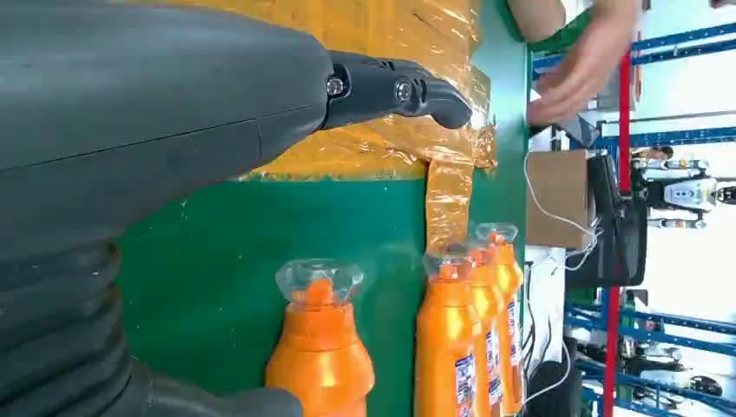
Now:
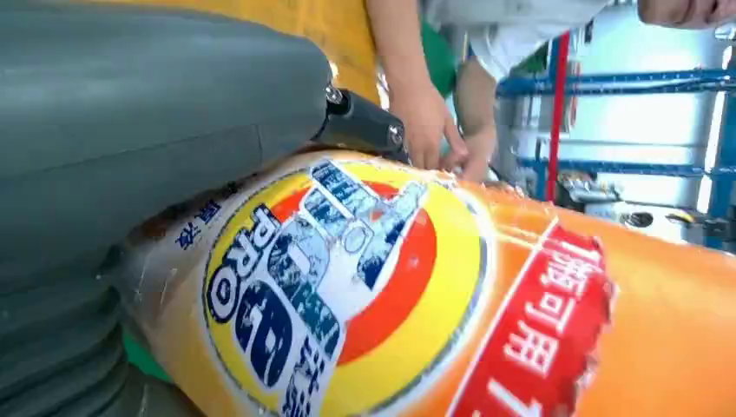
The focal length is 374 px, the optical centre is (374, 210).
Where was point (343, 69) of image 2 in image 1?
[410, 27]
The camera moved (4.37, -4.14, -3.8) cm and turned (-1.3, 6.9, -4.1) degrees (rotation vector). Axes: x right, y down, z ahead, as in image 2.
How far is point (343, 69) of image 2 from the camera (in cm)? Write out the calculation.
Match in image 1: (410, 27)
Lens distortion: small
Without the rotation = (410, 27) rotated by (1.3, -6.9, 4.1) degrees = (378, 19)
Shift in y = 19 - 69 = -50 px
Pixels from centre = 19 - 210 = -191 px
Depth = (focal length * move down - pixels from centre * move ahead) / shift = (374 * (-4.14) - (-191) * (-3.8)) / (-50) = (-1548.36 - 725.8) / (-50) = -2274.16 / (-50) = 45.5 cm
